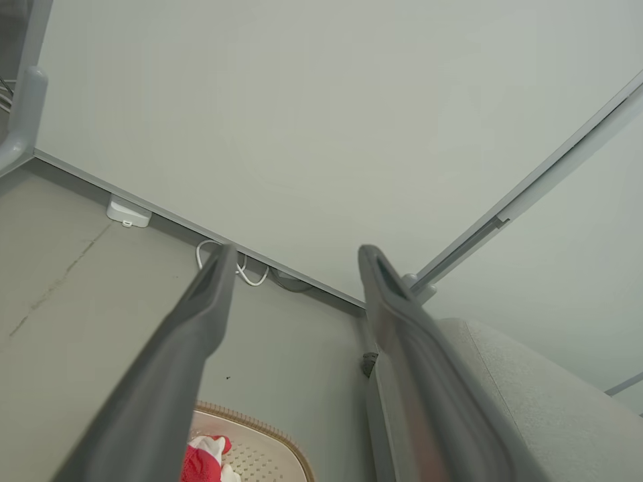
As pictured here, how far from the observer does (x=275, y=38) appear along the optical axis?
1.778 ft

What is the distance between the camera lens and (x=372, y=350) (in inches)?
36.99

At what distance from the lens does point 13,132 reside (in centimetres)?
57.7

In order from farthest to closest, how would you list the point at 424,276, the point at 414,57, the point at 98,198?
the point at 424,276
the point at 98,198
the point at 414,57

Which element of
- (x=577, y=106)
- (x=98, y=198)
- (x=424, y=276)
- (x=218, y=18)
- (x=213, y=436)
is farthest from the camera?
(x=424, y=276)

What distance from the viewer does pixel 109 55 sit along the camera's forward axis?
1.755ft

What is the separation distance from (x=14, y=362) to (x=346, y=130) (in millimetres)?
664

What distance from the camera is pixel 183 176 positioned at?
2.240ft

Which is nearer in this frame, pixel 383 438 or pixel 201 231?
pixel 383 438

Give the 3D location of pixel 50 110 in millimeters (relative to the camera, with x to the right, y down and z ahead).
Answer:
(-518, -250, 580)

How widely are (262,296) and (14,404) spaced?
0.509 metres

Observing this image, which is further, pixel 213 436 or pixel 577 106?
pixel 577 106

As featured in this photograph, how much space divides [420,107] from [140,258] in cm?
65.8

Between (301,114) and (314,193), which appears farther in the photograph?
(314,193)

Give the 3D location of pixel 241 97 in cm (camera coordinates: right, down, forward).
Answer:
(-14.9, -26.9, 59.5)

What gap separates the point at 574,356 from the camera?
116.6 cm

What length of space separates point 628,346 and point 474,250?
2.637 ft

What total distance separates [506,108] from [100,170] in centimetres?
83.9

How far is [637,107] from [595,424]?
0.615 metres

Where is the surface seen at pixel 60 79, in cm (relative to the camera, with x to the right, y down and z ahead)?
(-47.4, -29.5, 55.0)

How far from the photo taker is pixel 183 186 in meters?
0.696

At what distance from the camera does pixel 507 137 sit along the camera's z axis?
2.232 ft

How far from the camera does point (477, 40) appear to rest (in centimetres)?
56.6
